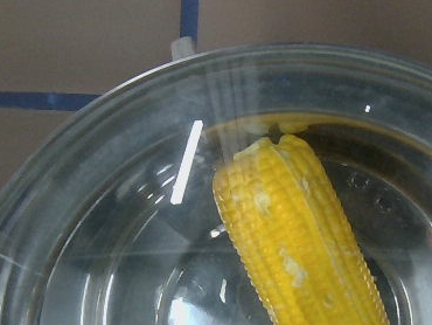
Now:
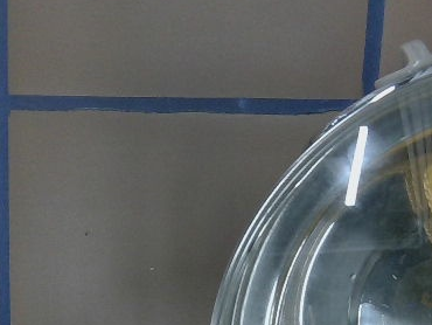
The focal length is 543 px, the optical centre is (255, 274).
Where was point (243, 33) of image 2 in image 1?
[50, 21]
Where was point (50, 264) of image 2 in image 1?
out of view
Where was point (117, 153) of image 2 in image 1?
out of view
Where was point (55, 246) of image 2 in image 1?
out of view
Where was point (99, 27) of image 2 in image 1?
out of view
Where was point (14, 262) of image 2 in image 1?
out of view
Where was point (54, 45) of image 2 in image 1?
out of view
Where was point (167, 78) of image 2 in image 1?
out of view
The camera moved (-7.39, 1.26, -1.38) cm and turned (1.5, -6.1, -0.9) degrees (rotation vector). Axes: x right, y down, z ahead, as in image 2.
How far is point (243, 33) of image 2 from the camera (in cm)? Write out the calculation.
Same point in image 1: (50, 21)
Lens distortion: small
Without the rotation = (50, 21) rotated by (-1.5, 6.1, 0.9) degrees = (119, 43)
Shift in x = 119 - 243 = -124 px
Pixels from centre = 119 - 255 = -136 px
Depth = (focal length * move right - pixels from centre * move ahead) / shift = (543 * (-7.39) - (-136) * (-1.38)) / (-124) = (-4012.77 - 187.68) / (-124) = -4200.45 / (-124) = 33.9 cm
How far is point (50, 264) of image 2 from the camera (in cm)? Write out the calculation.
Same point in image 1: out of view, so can't triangulate
Depth by eye ≈ 37.5 cm
